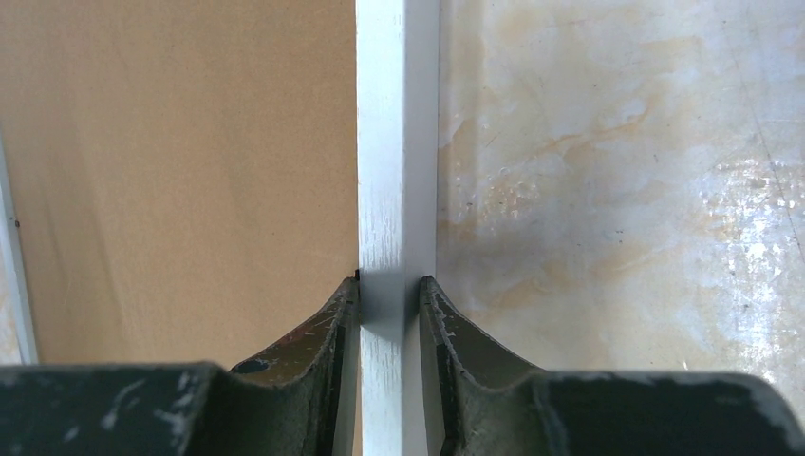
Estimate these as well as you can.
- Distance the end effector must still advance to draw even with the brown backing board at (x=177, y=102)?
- about 10.1 centimeters
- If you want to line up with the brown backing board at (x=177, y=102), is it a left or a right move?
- left
